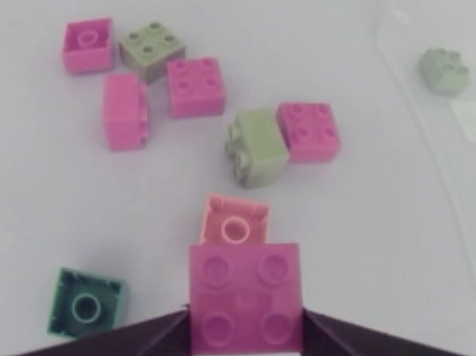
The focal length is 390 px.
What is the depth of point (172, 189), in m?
0.211
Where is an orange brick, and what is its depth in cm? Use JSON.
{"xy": [232, 222], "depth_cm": 18.9}
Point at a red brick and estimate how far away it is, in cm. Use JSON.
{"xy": [244, 296], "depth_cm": 9.9}
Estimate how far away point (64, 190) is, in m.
0.199
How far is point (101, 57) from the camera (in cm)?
21.7
